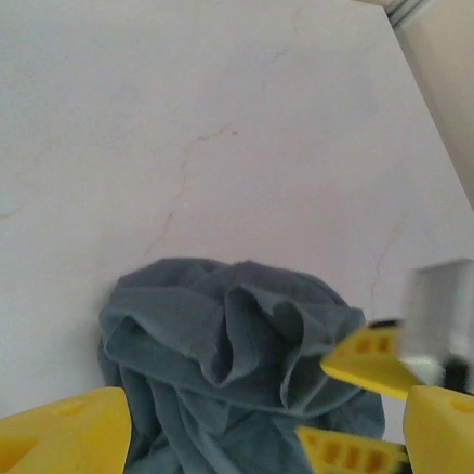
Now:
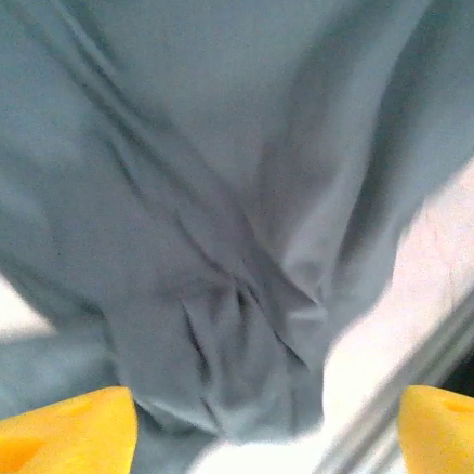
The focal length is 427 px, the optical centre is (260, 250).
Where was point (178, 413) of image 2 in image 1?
out of view
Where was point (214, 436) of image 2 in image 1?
out of view
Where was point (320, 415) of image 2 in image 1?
out of view
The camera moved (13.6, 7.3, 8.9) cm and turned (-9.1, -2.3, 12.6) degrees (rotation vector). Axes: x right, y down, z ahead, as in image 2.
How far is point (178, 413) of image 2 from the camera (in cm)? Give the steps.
Same point in image 1: out of view, so can't triangulate
Depth by eye ≈ 28.9 cm
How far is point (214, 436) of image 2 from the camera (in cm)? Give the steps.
Same point in image 1: out of view, so can't triangulate
Depth by eye ≈ 29.6 cm
